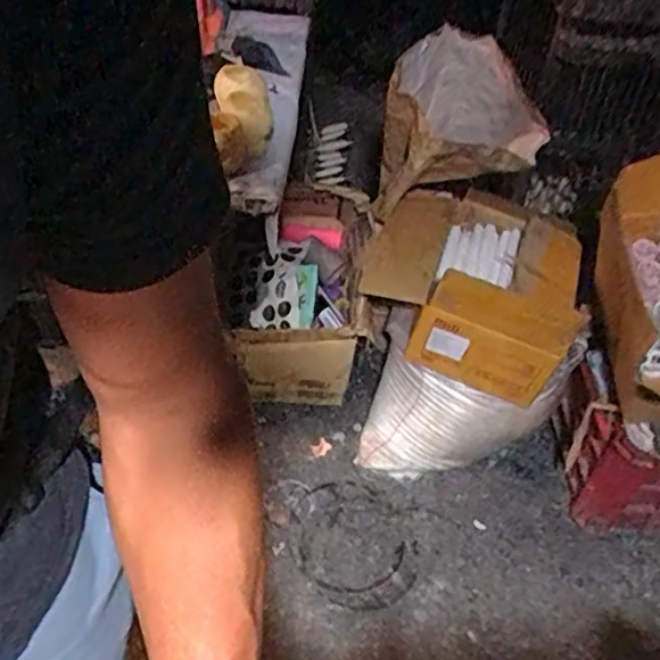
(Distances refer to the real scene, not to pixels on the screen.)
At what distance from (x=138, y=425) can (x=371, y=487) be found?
105.0 centimetres

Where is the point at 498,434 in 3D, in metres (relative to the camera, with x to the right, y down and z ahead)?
(0.328, 0.202, 1.349)

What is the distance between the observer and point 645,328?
1.05 metres

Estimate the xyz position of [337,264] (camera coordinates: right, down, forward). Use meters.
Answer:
(0.016, -0.138, 1.462)

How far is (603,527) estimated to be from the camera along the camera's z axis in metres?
1.35

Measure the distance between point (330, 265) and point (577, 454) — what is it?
62.2 cm

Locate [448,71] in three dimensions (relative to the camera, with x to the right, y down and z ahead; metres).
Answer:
(0.225, -0.491, 1.313)

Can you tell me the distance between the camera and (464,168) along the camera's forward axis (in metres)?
1.25

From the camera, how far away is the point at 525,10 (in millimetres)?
1517

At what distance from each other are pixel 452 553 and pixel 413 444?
22.0 cm

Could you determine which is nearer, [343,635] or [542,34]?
[343,635]

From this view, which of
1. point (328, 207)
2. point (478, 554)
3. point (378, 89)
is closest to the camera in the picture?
point (478, 554)

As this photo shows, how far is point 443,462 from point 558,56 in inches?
33.54

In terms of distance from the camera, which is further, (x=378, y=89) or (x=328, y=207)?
(x=378, y=89)

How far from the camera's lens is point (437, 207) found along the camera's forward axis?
137.5cm

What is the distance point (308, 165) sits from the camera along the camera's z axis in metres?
1.95

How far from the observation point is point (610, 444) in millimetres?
1259

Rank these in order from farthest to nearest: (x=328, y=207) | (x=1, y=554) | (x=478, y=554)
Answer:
1. (x=328, y=207)
2. (x=478, y=554)
3. (x=1, y=554)

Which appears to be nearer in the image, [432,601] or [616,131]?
[432,601]

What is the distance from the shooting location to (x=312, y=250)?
1.47m

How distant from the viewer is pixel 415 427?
1381 millimetres

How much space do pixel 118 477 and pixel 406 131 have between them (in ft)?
3.16

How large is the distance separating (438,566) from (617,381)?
46.9 cm
